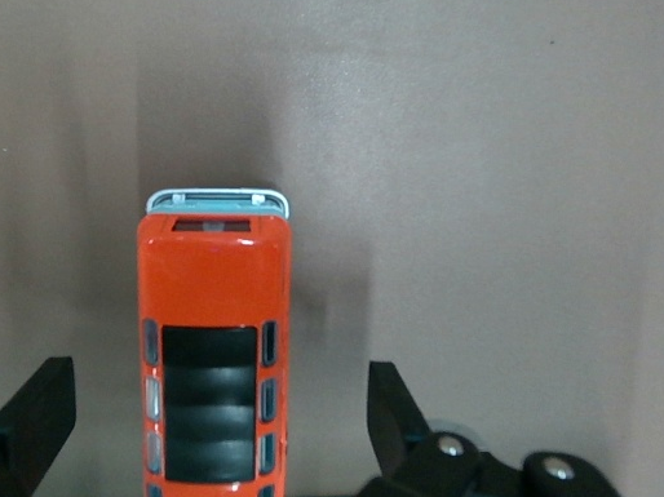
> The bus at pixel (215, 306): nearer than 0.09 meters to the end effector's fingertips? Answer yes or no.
Yes
